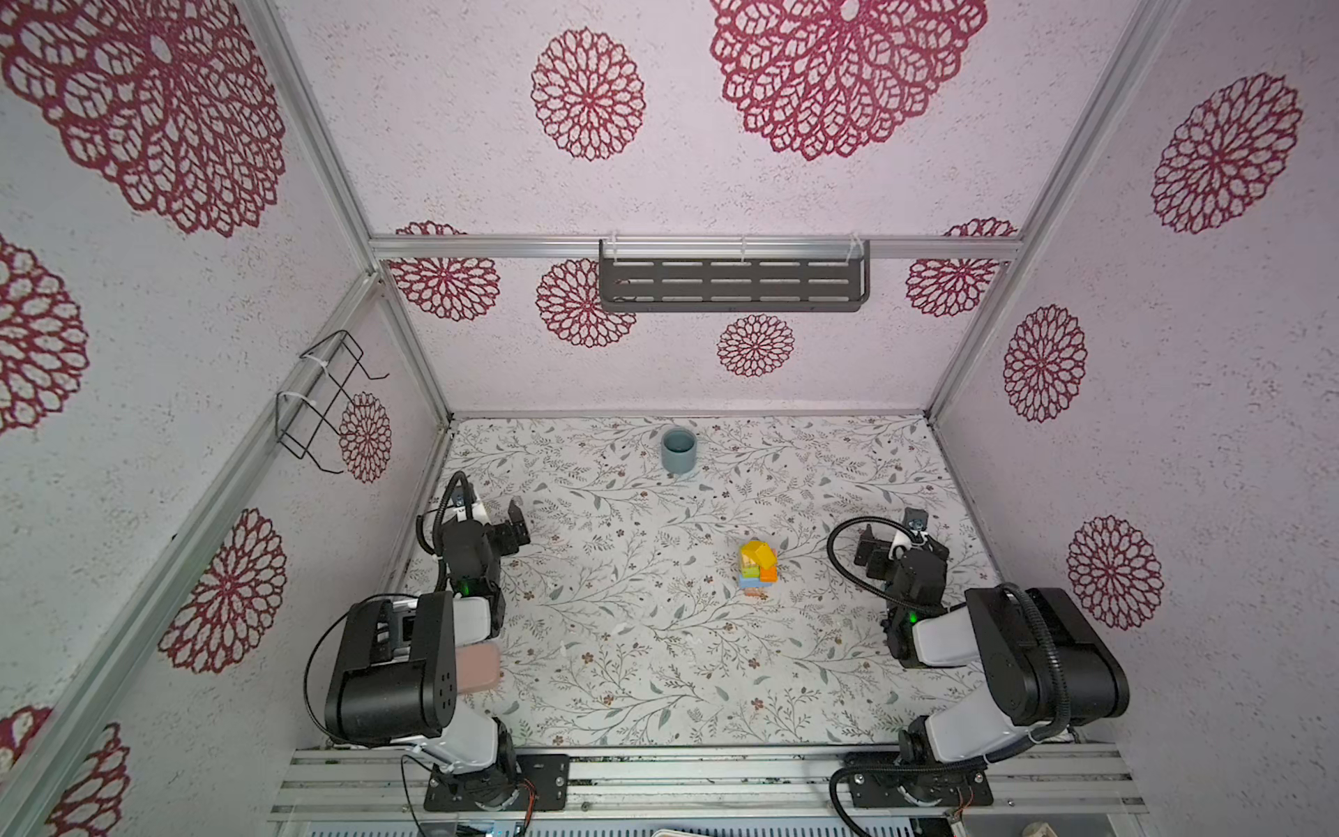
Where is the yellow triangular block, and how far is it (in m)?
(759, 554), 0.883 m
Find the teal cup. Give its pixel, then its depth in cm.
(678, 447), 111.6 cm
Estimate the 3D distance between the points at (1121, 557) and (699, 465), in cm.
72.6
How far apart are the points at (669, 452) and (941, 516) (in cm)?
57.3
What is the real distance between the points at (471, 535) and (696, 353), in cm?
65.1
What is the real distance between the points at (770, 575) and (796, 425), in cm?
45.3
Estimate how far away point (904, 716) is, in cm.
81.7
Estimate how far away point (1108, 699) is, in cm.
45.6
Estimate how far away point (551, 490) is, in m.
1.103
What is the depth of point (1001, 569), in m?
1.038
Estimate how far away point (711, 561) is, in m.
0.994
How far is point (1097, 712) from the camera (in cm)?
46.0
